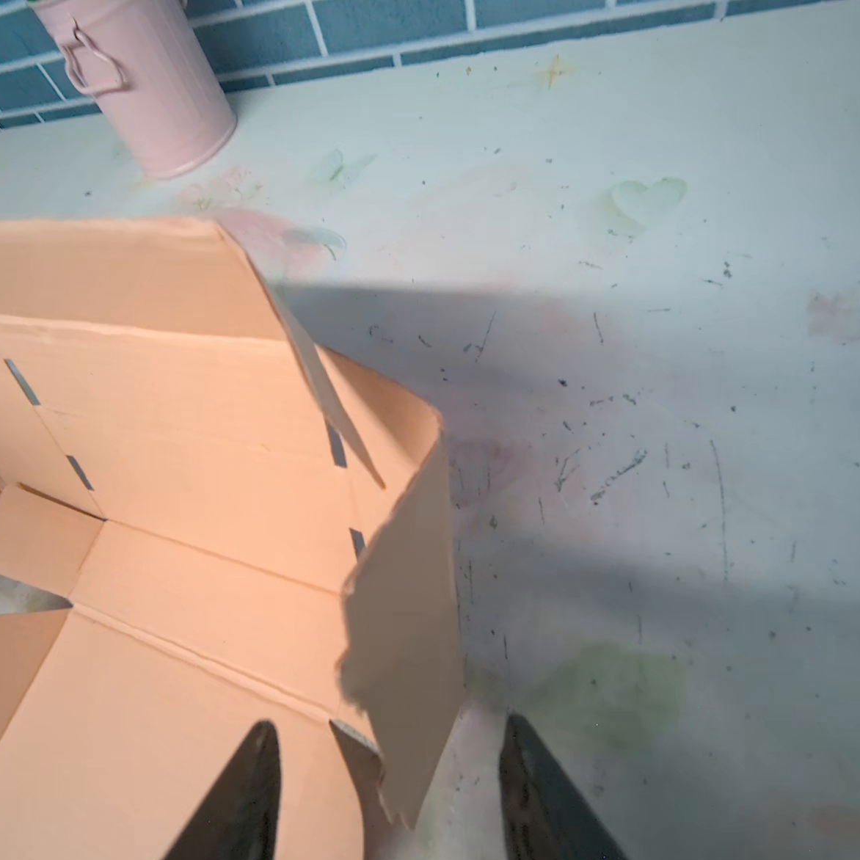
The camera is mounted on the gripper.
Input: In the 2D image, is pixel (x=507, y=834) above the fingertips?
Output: No.
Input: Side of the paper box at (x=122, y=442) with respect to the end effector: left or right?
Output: Left, no doubt.
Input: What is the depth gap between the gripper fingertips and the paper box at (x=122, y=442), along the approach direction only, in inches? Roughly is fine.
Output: The paper box at (x=122, y=442) is 4 in ahead.
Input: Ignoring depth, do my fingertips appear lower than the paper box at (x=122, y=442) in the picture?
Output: Yes.
